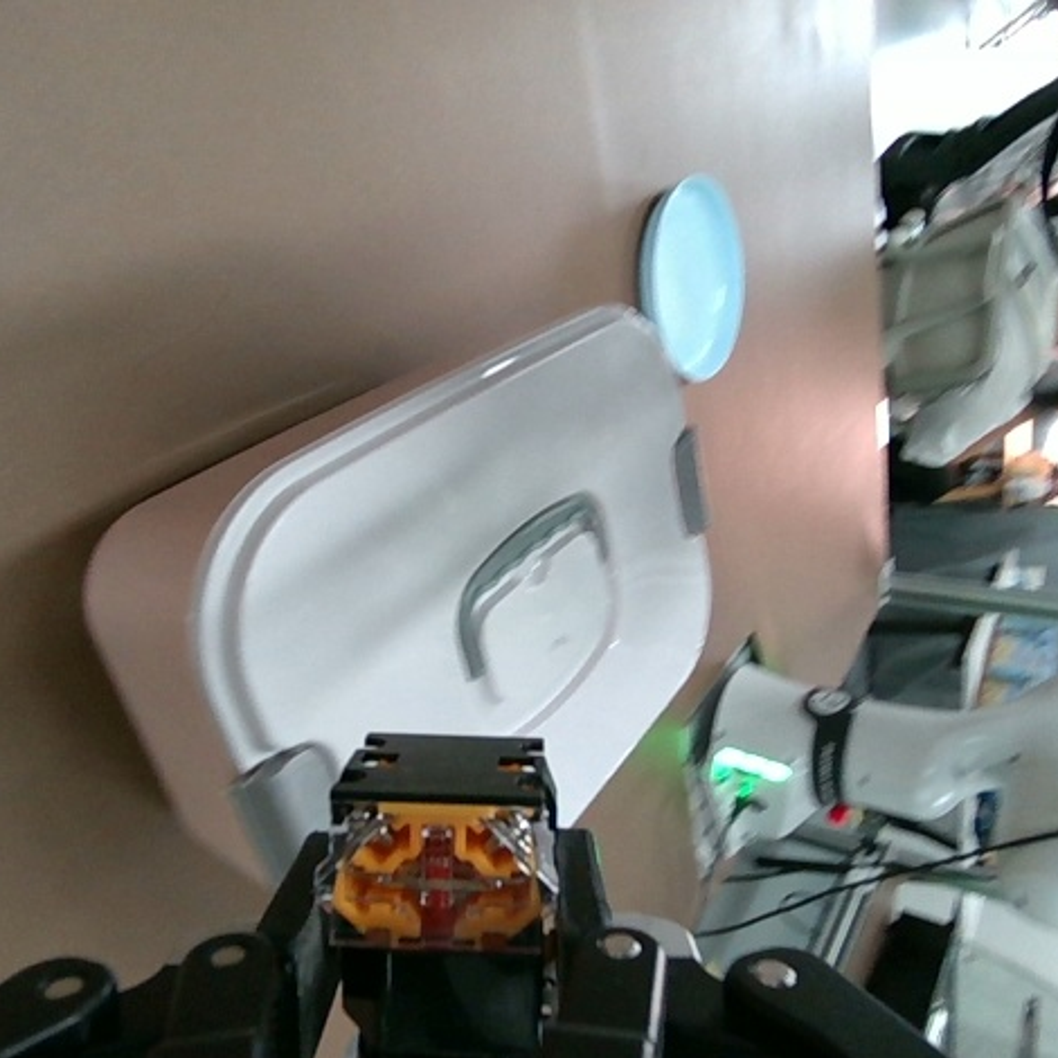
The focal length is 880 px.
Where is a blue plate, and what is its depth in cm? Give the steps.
Location: (689, 259)
Edges: (692, 176), (692, 379)
Size in pixels = 379 − 176 = 203 px
Real size ≈ 18.3 cm
Distance from the camera = focal length × real size / size in pixels = 880 × 18.3 / 203 = 79.3 cm
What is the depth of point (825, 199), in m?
1.138
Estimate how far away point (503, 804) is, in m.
0.129
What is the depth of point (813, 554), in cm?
123.4
